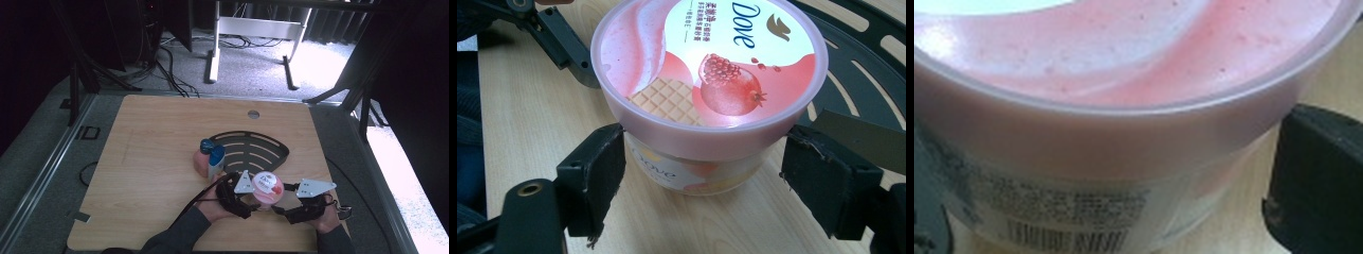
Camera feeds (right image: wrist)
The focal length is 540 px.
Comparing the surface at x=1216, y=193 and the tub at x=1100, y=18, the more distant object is the surface at x=1216, y=193.
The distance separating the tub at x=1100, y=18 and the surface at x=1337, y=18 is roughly 0.032 meters.
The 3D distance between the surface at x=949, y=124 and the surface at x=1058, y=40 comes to 0.020 meters.
